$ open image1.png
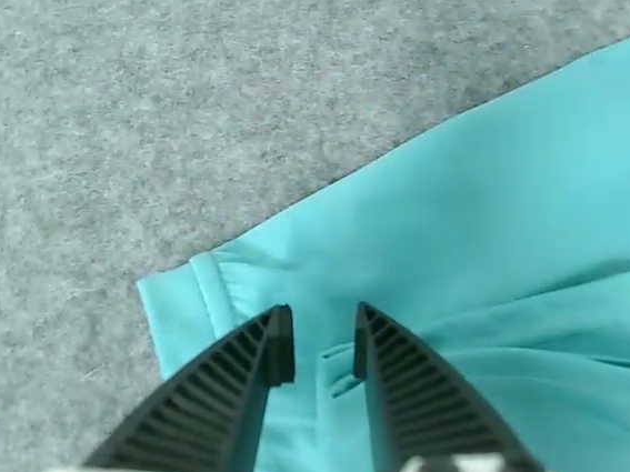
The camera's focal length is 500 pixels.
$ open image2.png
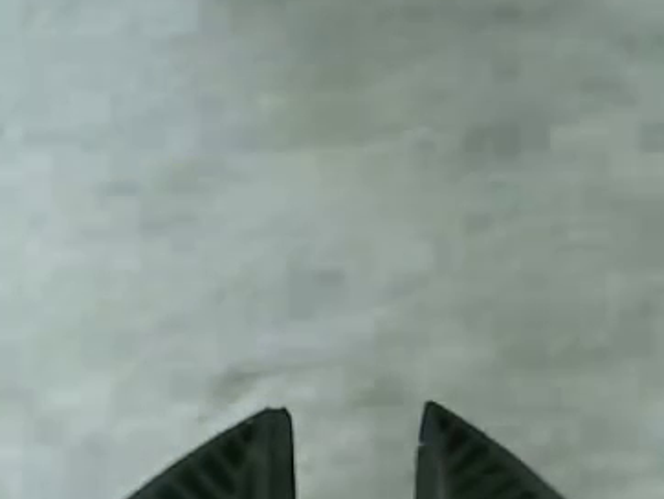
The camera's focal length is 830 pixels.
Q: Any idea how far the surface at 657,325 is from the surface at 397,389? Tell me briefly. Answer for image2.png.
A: Somewhere around 59mm.
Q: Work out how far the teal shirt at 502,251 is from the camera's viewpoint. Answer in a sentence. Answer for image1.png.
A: It's about 178mm away.
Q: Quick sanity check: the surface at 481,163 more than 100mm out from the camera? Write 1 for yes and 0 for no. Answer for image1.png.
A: 1
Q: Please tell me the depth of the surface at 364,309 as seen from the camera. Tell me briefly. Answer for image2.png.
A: Depth: 180mm.
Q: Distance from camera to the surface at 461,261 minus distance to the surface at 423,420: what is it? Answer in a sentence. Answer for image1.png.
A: The surface at 461,261 sits 89mm further back.
